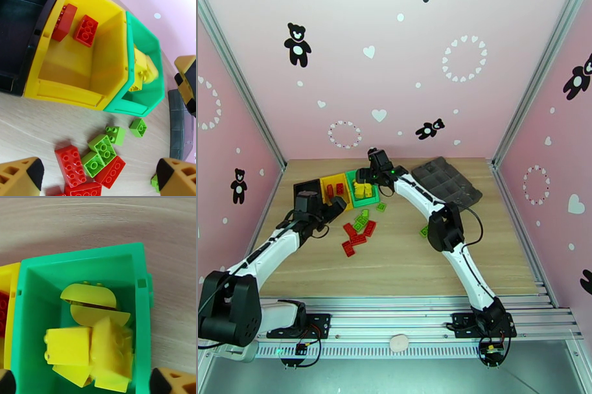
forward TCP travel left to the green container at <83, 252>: 10.2 cm.
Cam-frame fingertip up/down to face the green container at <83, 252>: Up.
